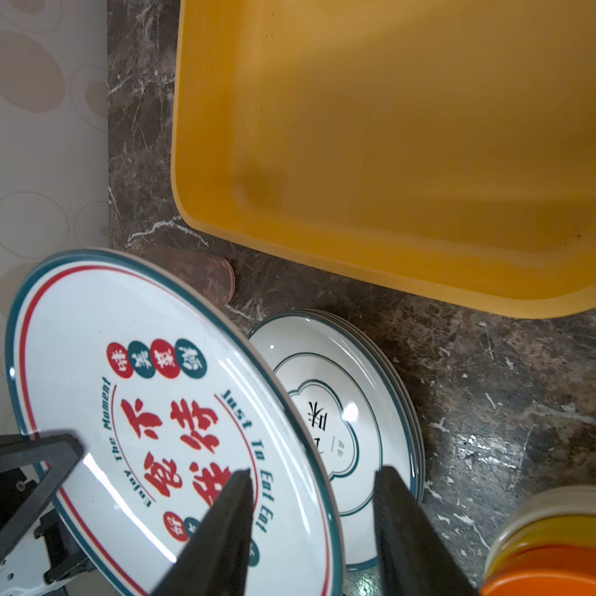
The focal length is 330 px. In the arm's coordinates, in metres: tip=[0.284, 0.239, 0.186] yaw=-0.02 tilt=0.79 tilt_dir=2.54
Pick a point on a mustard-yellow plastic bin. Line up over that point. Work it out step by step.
Mustard-yellow plastic bin: at (475, 154)
Spot straight below the gripper: (476, 360)
Gap right in the picture ~ -0.003 m
Gap up in the picture ~ 0.128 m
Picture right, in the arm's axes = (cos(yaw), sin(yaw)) = (cos(-0.02), sin(-0.02)) = (1.000, -0.020)
Picture up, in the arm's axes = (-sin(yaw), cos(yaw)) = (0.020, 1.000)
Move = gap right * picture right + gap up * picture up = -0.003 * (1.000, -0.020) + 0.128 * (0.020, 1.000) = (0.000, 0.128) m
Goal = tip + move = (0.284, 0.239) + (0.000, 0.128) = (0.284, 0.367) m
Length of the move = sqrt(0.000**2 + 0.128**2) = 0.128 m
Lined up already (within 0.02 m)? 0.128 >= 0.02, so no
